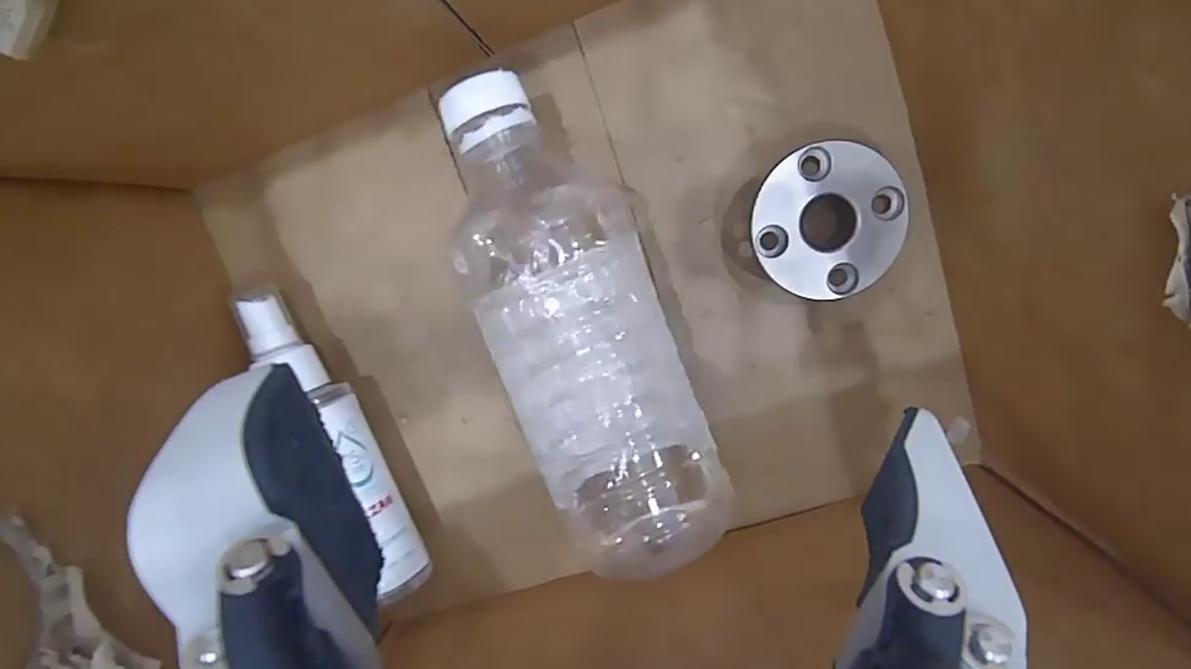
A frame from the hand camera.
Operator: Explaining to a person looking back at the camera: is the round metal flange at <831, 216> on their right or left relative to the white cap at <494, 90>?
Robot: Left
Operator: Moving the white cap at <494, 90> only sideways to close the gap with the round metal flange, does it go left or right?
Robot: Right
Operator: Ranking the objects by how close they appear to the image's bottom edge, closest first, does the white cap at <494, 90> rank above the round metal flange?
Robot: No
